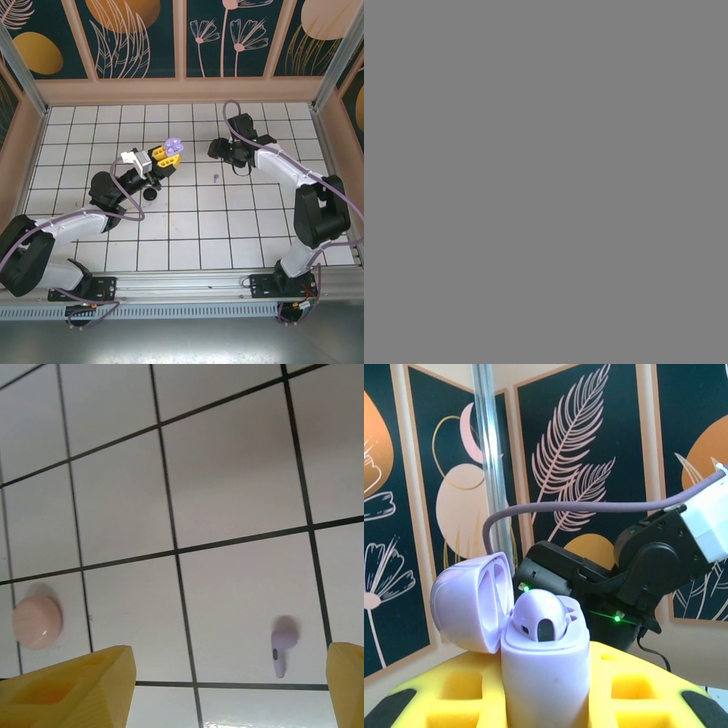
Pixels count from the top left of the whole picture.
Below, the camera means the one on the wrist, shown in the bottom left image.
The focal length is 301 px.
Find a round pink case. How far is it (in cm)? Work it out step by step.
Location: (36, 622)
Endpoints: (37, 596), (37, 649)
Apparent span = 649 - 596 = 53 px
Actual span ≈ 4.9 cm
Depth = focal length · actual span / apparent span = 301 · 4.9 / 53 = 27.8 cm
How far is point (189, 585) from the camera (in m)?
0.223
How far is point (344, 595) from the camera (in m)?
0.182
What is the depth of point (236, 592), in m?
0.209
